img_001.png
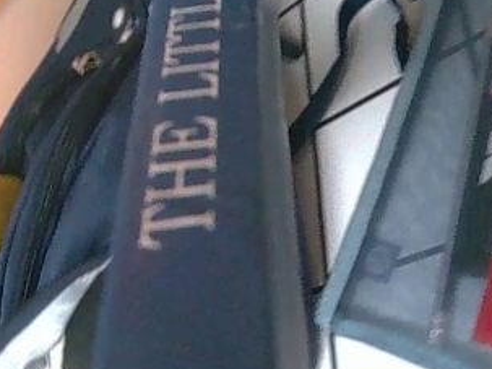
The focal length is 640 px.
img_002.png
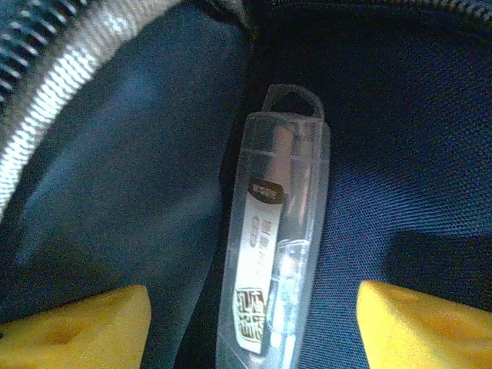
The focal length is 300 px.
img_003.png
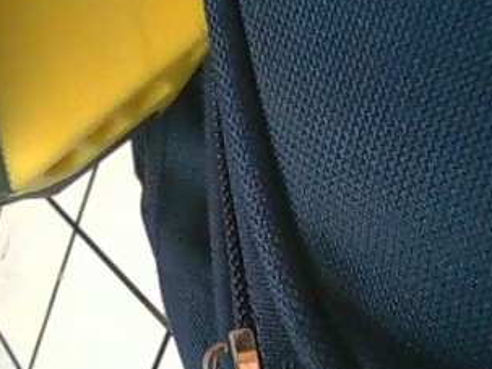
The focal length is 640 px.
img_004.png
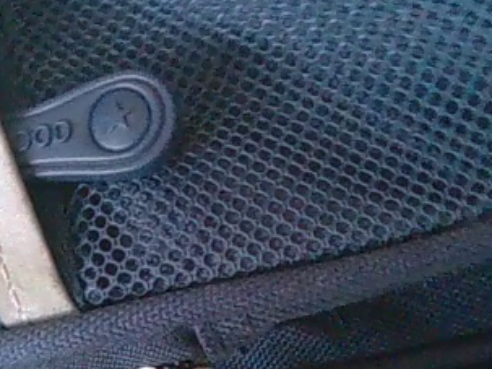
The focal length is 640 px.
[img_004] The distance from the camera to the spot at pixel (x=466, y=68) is 91 millimetres.
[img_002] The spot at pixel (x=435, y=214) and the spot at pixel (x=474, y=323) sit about 40 millimetres from each other.
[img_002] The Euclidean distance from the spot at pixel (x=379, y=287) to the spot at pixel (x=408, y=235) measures 30 millimetres.
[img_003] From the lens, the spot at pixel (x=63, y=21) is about 135 millimetres away.
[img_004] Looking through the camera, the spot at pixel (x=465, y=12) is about 92 millimetres away.
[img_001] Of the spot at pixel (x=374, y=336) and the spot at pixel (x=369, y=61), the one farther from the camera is the spot at pixel (x=369, y=61).
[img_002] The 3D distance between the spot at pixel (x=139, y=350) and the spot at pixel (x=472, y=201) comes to 107 millimetres.
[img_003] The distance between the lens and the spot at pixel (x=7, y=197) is 141 millimetres.
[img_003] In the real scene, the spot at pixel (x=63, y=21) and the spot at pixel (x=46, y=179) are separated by 34 millimetres, point to point.
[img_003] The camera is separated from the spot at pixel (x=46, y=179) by 141 millimetres.
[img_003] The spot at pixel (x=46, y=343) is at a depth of 345 millimetres.
